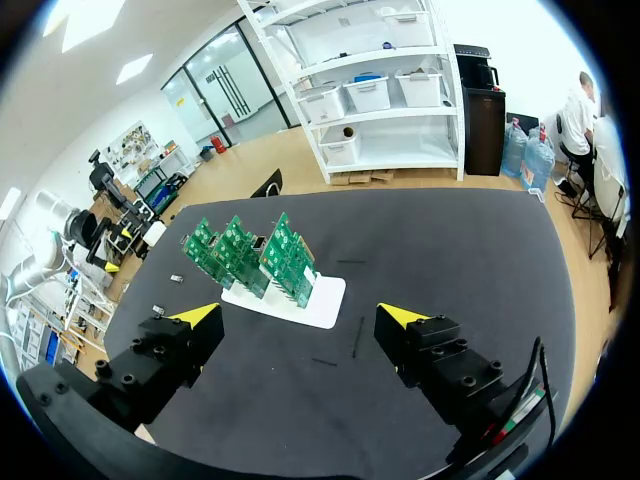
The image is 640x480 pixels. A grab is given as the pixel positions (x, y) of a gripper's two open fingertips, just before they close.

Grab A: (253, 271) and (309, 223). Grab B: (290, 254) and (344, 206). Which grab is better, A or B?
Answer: A

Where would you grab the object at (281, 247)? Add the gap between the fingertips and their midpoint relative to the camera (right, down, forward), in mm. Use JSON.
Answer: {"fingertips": [[266, 282], [293, 224]], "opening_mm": 78, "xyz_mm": [-27, 19, 227]}

